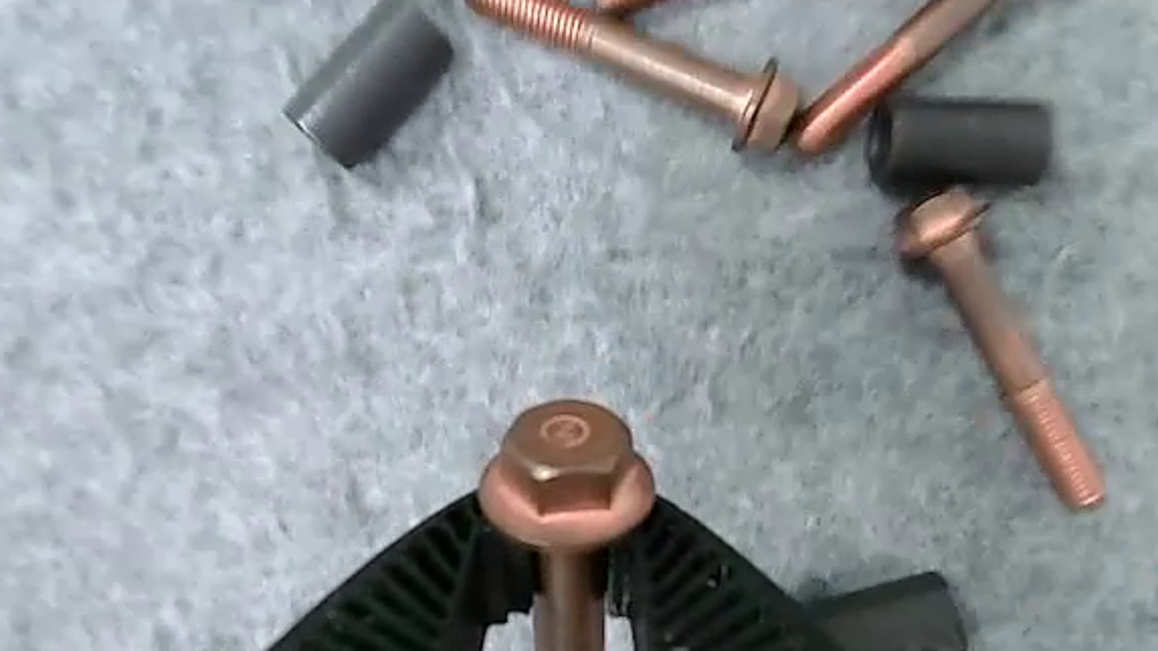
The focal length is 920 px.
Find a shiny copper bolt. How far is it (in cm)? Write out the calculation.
Pixel: (934, 231)
Endpoints: (929, 201), (1061, 499)
Apparent size = √((1061 - 929)² + (499 - 201)²) = 326 px
Real size ≈ 7.3 cm
Distance = focal length × real size / apparent size = 920 × 7.3 / 326 = 20.6 cm
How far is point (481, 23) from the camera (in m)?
0.222
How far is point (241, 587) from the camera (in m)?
0.213
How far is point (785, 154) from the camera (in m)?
0.218
